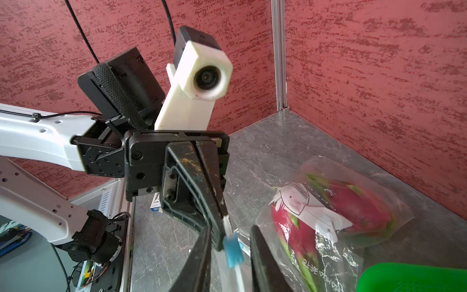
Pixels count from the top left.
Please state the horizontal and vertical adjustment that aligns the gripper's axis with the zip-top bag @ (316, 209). Right: 0.169 metres; down: 0.169 metres
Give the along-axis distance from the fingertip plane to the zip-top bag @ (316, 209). 0.176 metres
